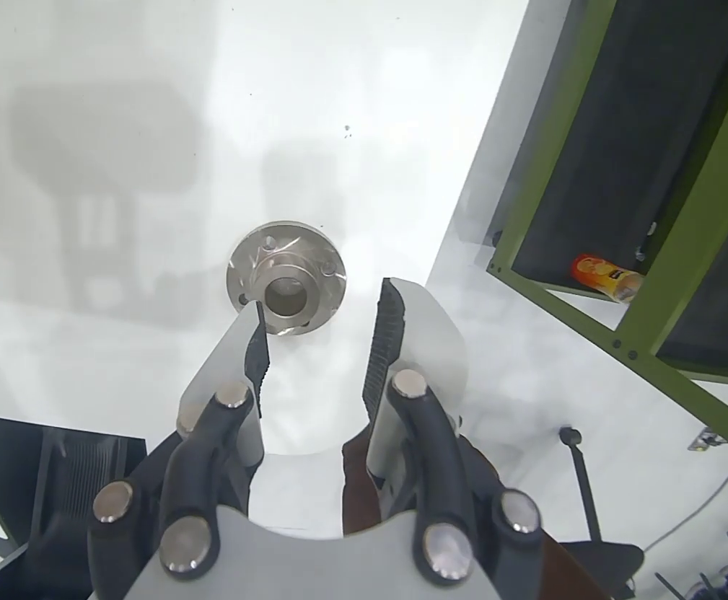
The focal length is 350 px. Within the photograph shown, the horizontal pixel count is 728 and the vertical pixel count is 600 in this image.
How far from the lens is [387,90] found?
5.55 inches

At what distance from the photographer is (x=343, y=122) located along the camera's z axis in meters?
0.14

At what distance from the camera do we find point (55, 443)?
0.55m

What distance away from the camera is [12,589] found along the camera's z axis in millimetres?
463

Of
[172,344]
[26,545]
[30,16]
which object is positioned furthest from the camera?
[26,545]

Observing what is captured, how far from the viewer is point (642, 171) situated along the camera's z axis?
0.71 m

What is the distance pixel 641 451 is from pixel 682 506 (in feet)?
2.12

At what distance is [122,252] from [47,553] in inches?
29.52

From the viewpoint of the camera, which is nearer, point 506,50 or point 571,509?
point 506,50

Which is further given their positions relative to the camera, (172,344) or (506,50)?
(172,344)

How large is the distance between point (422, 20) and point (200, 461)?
165 mm

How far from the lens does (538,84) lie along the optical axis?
0.73m

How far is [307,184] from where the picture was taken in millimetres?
150

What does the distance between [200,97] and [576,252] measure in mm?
806

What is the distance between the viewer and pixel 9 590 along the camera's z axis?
458 millimetres

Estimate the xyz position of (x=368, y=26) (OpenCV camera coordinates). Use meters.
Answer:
(0.001, -0.103, 0.131)

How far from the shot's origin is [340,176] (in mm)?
151

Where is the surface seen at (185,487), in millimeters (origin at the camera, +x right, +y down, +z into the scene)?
(-35, 36, 61)

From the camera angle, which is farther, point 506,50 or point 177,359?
point 177,359

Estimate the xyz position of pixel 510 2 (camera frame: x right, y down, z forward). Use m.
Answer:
(0.056, -0.115, 0.136)

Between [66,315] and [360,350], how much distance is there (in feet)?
0.50

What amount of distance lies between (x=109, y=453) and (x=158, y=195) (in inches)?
25.96

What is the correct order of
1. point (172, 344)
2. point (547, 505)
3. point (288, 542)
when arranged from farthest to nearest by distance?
point (547, 505) → point (172, 344) → point (288, 542)
